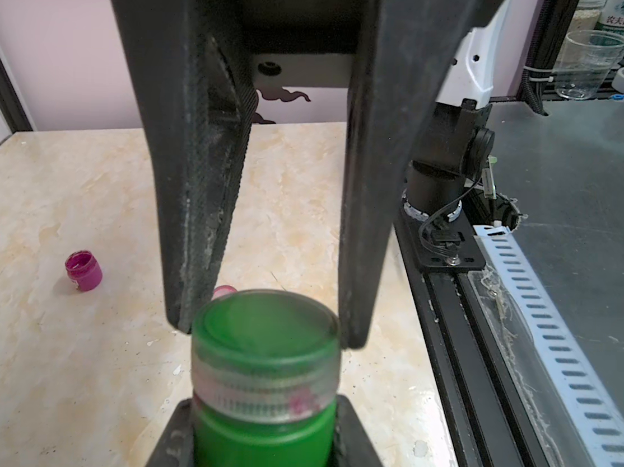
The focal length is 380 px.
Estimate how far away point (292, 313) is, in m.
0.08
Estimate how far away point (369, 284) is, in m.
0.07
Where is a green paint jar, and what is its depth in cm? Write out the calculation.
Position in the image: (265, 335)
Edges: (193, 410), (334, 414)
Apparent span = √((334 − 193)² + (414 − 410)²) = 141 px
Real span ≈ 2.9 cm
Depth = focal length × real span ÷ apparent span = 380 × 2.9 ÷ 141 = 7.8 cm
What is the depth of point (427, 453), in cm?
28.7
